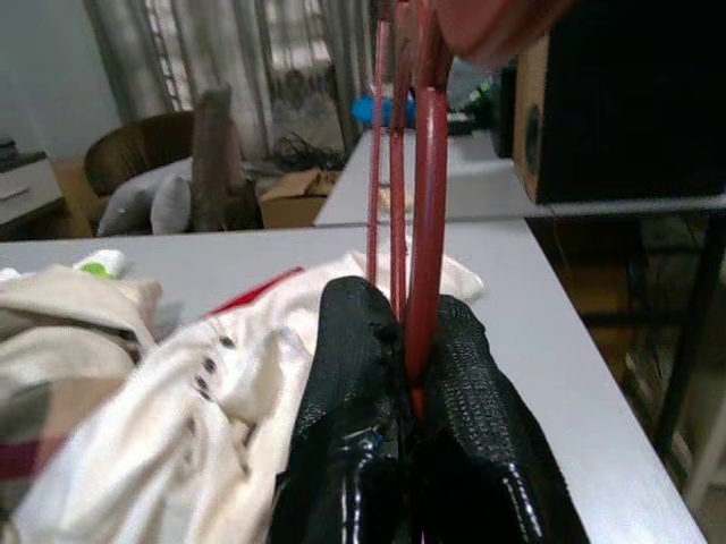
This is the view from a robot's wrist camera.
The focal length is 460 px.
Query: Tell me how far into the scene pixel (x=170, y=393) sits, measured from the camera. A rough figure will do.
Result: 11 inches
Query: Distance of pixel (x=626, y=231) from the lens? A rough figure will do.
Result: 34 inches
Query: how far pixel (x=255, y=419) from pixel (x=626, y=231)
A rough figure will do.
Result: 33 inches
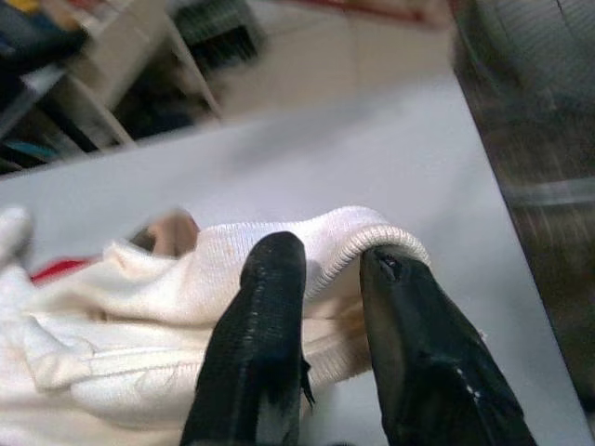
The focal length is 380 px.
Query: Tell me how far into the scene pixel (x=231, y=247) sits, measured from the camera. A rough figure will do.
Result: 5 inches
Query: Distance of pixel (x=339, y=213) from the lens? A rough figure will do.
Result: 5 inches
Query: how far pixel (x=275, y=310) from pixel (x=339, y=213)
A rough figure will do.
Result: 2 inches
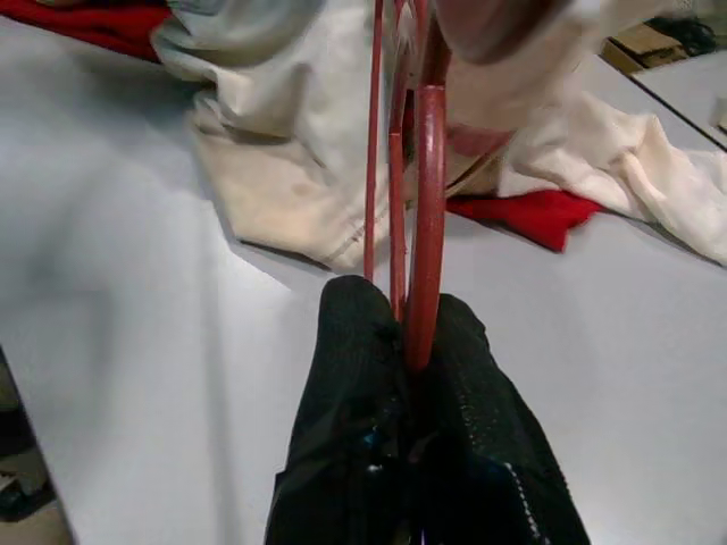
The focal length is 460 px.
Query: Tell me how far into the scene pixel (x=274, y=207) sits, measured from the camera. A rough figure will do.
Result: 10 inches
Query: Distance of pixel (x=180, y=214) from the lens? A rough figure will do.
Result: 10 inches
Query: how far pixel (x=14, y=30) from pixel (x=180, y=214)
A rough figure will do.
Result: 7 inches
